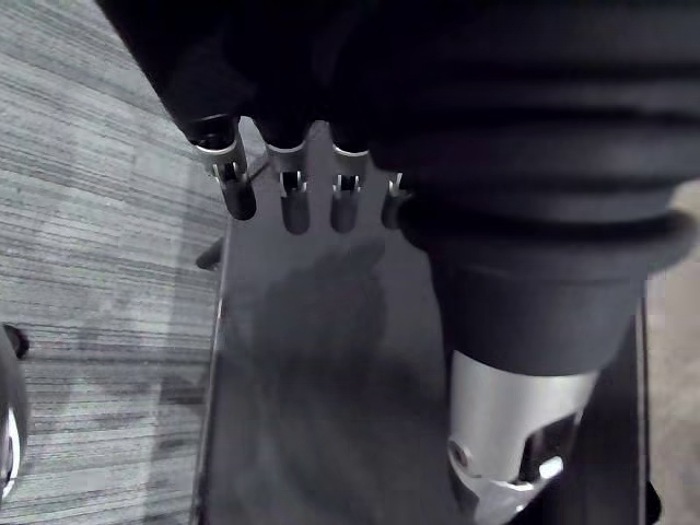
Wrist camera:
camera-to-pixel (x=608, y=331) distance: 5 centimetres
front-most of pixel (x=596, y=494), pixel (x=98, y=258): Pixel (x=596, y=494)
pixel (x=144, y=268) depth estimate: 58 centimetres
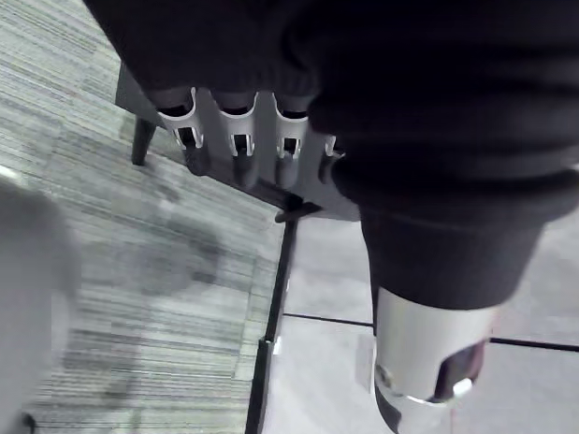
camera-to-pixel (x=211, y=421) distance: 62 centimetres
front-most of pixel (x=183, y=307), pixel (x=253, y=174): Pixel (x=253, y=174)
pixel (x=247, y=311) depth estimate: 71 centimetres
